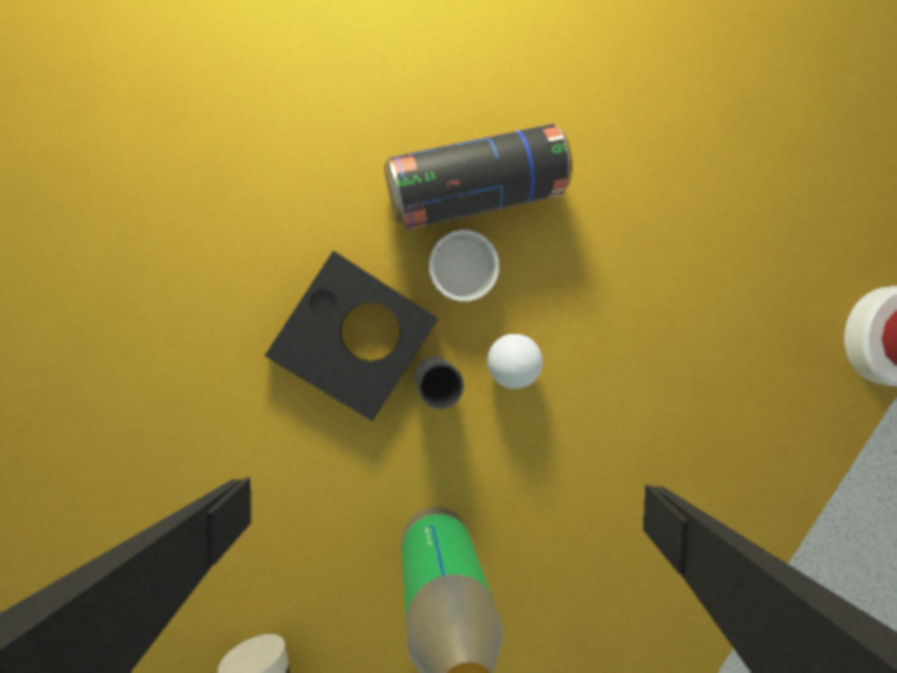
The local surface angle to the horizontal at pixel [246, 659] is 90 degrees.
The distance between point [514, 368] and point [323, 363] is 0.145 metres.
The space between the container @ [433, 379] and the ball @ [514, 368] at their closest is 0.026 metres.
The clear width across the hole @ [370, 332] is 0.046 metres.
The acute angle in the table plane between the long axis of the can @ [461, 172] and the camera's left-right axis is 14 degrees.
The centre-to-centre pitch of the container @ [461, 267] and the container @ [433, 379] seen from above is 0.091 metres.
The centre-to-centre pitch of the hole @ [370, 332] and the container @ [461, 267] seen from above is 0.089 metres.
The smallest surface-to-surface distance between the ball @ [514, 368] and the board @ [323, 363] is 0.048 metres.
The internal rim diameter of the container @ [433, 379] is 0.029 metres.
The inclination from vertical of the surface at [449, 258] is 89 degrees.
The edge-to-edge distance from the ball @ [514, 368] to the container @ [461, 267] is 0.037 metres.
